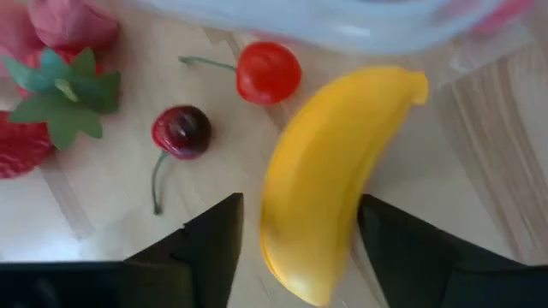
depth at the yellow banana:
0.088 meters
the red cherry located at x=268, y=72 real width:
0.025 meters
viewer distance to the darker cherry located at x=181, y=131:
0.109 meters
